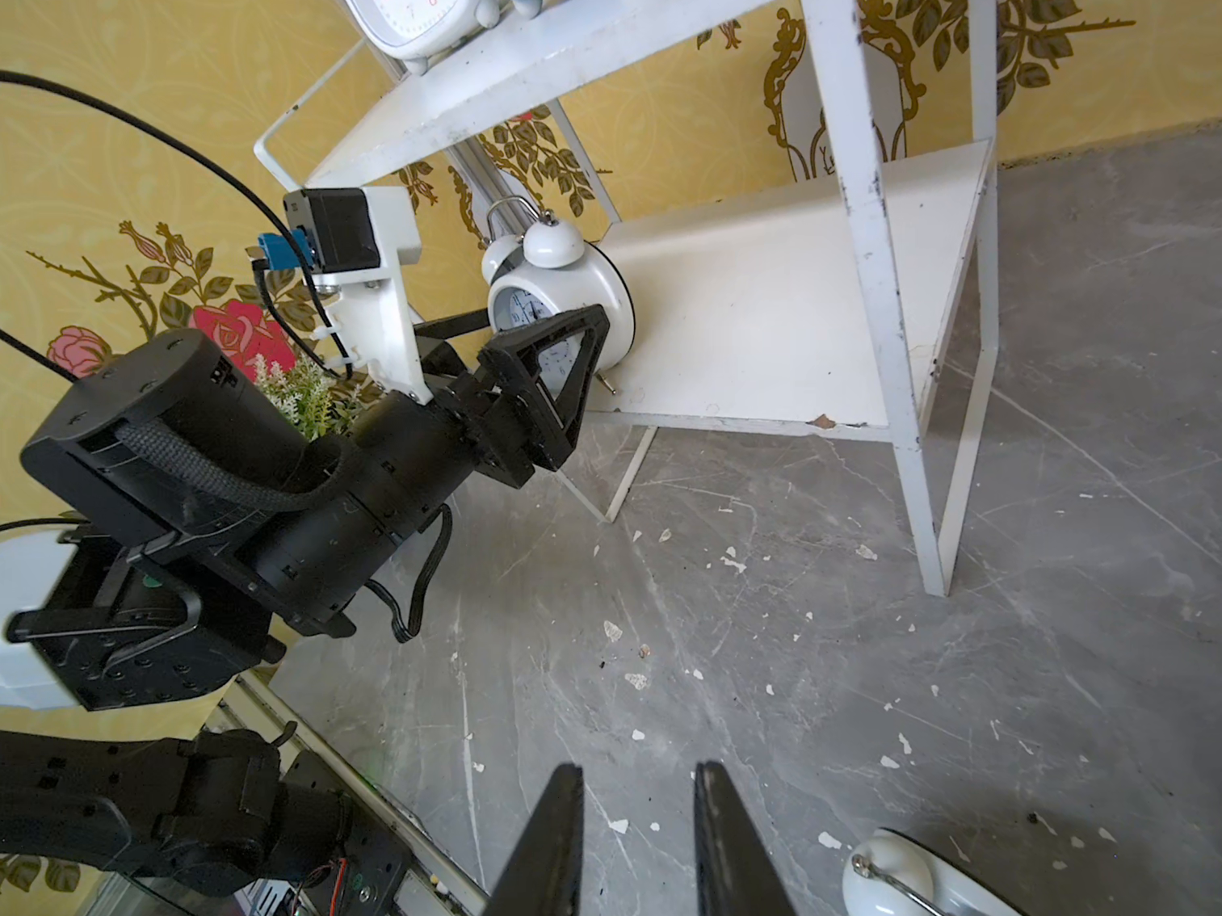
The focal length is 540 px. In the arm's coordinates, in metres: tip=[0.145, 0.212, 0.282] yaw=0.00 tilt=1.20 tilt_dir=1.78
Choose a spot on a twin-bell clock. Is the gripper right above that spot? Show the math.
Twin-bell clock: pixel (572, 278)
Where the gripper would land: (843, 889)
Gap right in the picture ≈ -0.061 m
Gap up in the picture ≈ 0.255 m
Picture right, in the arm's axes = (cos(yaw), sin(yaw)) = (cos(0.00), sin(0.00)) = (1.000, 0.000)
Picture up, in the arm's axes = (-sin(yaw), cos(yaw)) = (0.000, 1.000)
Move = gap right × picture right + gap up × picture up = -0.061 × (1.000, 0.000) + 0.255 × (0.000, 1.000) = (-0.061, 0.255) m
New position = tip + move = (0.145, 0.212) + (-0.061, 0.255) = (0.084, 0.467) m
Length of the move = √((-0.061)² + 0.255²) = 0.262 m
Lined up (within 0.02 m)? 0.262 ≥ 0.02, so no
